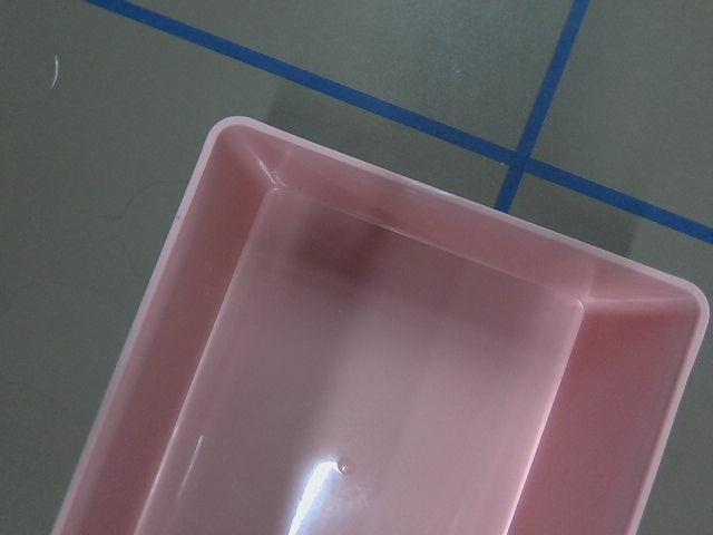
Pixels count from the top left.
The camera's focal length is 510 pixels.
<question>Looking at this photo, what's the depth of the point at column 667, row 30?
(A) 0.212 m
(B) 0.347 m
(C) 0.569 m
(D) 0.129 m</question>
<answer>B</answer>
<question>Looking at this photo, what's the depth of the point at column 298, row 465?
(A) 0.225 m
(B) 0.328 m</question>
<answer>B</answer>
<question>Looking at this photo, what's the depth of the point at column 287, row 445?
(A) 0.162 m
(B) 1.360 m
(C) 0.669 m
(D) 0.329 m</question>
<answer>D</answer>
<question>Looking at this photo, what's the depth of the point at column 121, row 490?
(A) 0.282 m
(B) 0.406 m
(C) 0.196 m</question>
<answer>A</answer>
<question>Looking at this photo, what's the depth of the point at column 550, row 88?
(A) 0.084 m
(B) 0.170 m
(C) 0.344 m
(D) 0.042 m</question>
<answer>C</answer>
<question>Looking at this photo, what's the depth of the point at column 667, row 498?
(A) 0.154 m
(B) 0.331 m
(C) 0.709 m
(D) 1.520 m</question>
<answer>B</answer>
